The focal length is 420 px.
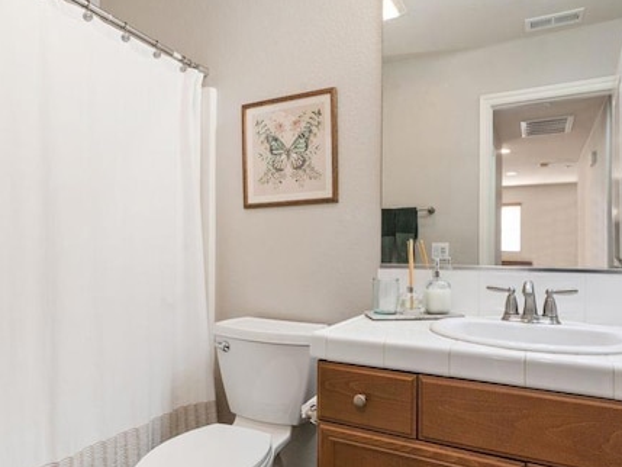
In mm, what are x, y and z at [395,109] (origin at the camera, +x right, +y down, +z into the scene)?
(325, -474, 1622)

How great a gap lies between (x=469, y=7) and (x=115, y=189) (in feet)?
4.74

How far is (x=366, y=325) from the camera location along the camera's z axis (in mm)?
1283

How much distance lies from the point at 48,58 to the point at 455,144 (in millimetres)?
1399

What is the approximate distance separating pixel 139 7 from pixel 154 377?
192 centimetres

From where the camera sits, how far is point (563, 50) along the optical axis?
1.38 m

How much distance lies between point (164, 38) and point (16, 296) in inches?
61.1

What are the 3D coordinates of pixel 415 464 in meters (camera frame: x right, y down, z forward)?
(0.26, 0.56, 1.00)

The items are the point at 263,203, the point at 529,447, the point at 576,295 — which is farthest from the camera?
the point at 263,203

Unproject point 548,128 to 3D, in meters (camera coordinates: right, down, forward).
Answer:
(0.80, -0.35, 1.41)

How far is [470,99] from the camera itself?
1.52m

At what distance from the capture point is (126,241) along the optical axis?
160cm

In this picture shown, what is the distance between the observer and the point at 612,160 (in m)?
1.31

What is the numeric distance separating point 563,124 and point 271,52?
122cm

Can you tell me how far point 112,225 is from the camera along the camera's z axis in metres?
1.55

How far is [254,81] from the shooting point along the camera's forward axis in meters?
1.95

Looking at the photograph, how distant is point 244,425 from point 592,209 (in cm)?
147

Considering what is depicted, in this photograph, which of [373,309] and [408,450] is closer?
[408,450]

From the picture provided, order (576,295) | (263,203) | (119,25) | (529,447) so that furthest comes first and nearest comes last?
(263,203), (119,25), (576,295), (529,447)

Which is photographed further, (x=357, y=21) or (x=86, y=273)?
(x=357, y=21)

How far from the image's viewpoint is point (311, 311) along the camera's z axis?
5.84 feet

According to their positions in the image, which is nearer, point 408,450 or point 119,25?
point 408,450

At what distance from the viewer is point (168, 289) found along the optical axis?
1748 millimetres
